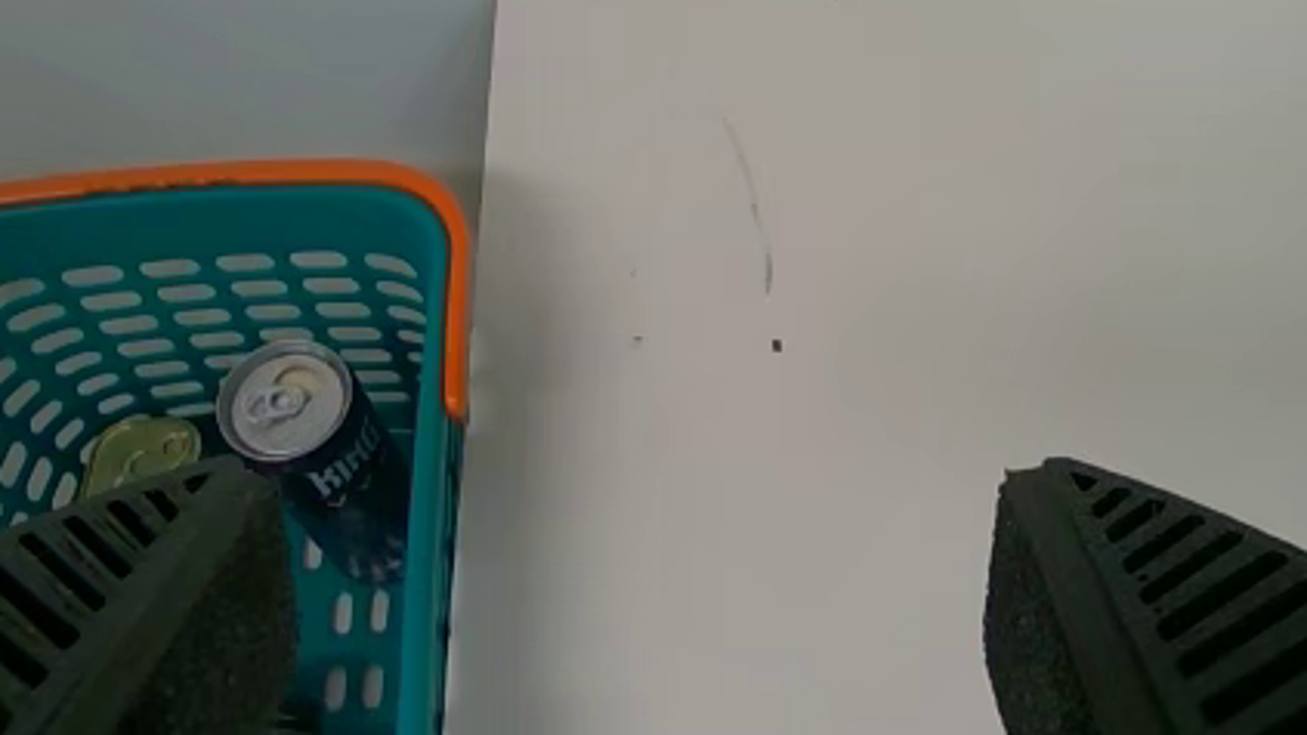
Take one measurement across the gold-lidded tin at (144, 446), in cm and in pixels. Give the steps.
Actual span ≈ 5.6 cm
Edges: (89, 464), (198, 429)
Span in pixels = √((198 - 89)² + (464 - 429)²) = 114 px
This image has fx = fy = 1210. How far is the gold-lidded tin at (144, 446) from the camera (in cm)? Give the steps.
Depth = focal length × actual span / span in pixels = 1210 × 5.6 / 114 = 59.4 cm
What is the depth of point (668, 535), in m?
0.469
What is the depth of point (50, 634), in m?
0.092
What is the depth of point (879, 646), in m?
0.446
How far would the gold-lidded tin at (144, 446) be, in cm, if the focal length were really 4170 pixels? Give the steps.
Depth = focal length × actual span / span in pixels = 4170 × 5.6 / 114 = 204.8 cm
